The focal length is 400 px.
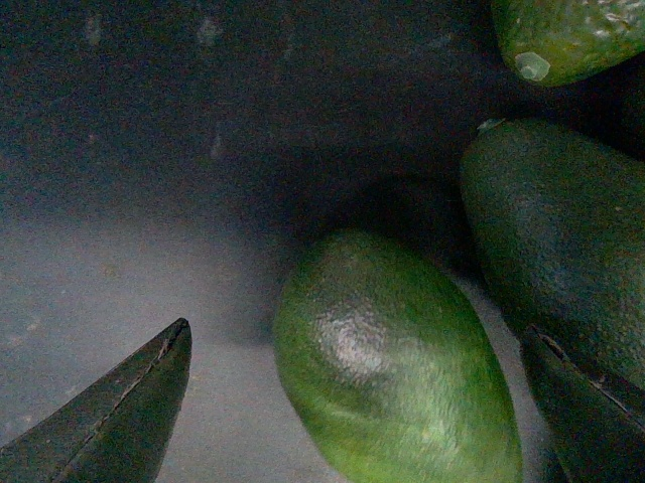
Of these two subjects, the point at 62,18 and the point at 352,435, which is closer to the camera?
the point at 352,435

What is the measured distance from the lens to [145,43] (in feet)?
0.434

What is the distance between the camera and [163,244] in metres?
0.137

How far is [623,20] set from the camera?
0.314ft

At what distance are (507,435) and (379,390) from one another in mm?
34

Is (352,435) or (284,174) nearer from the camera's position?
(352,435)

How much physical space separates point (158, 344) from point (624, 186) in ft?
0.362

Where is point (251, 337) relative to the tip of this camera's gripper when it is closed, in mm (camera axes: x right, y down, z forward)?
(-33, 9, 40)

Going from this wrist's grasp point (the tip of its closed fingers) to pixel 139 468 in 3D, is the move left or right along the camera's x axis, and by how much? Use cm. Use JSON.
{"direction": "left", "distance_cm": 4.4}

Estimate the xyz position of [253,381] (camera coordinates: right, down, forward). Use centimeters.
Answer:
(-2.4, 4.8, 14.1)

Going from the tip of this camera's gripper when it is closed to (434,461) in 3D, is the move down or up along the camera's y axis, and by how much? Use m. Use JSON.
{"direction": "down", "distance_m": 0.024}

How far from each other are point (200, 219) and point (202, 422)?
71 millimetres

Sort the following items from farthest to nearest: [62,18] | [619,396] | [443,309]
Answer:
[62,18] → [443,309] → [619,396]

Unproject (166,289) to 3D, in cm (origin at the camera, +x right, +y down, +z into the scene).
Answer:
(-5.4, 1.5, 13.8)

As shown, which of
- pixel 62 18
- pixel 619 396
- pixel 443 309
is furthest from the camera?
pixel 62 18

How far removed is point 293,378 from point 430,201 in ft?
0.255

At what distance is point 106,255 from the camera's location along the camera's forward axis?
136 millimetres

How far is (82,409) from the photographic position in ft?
0.223

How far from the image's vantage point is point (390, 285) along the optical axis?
93 millimetres

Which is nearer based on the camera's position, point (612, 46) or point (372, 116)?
point (612, 46)

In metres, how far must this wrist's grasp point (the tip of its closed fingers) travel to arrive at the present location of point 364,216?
0.051

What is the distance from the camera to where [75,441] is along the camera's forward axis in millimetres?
62

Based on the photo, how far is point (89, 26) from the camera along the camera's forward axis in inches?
5.17

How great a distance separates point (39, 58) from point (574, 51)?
0.161 metres

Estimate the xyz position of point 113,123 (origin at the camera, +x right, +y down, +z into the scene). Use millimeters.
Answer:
(-70, -41, 133)

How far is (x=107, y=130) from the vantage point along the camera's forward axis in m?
0.133

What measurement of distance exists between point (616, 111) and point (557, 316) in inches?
3.11
